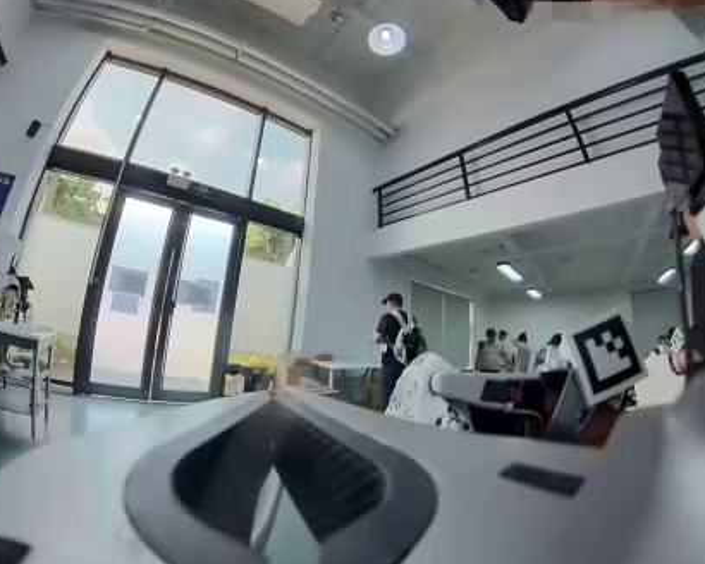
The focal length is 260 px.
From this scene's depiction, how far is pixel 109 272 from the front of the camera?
193.5 centimetres

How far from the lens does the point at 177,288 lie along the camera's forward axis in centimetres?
246.5

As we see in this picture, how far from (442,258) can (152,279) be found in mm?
4689

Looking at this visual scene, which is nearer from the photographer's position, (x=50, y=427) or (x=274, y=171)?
(x=50, y=427)

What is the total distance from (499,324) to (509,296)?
0.755m

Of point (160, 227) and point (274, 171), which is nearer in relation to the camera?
point (160, 227)

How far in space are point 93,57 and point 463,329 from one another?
8736 mm

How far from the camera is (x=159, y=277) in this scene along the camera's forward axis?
2.320m

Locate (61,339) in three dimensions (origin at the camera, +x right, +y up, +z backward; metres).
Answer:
(-2.812, -0.662, -1.522)

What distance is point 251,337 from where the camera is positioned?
305.9 centimetres

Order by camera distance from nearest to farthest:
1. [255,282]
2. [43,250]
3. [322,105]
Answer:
[43,250]
[255,282]
[322,105]

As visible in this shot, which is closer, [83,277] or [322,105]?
[83,277]

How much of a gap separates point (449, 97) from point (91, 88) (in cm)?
517.2

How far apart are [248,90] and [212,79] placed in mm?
559

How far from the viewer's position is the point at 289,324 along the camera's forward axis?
346.5cm

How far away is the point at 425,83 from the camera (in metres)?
3.907

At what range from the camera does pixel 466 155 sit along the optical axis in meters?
3.458

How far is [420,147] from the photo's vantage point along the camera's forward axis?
4.000 metres

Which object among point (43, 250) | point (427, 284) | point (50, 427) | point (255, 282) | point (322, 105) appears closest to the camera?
point (50, 427)

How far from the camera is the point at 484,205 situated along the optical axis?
3111 millimetres

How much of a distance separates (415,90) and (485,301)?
18.272ft

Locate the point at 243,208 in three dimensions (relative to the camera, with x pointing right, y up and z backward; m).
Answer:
(-1.378, 0.958, -3.066)

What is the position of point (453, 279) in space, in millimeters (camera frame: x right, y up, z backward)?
(2361, 46, -6244)
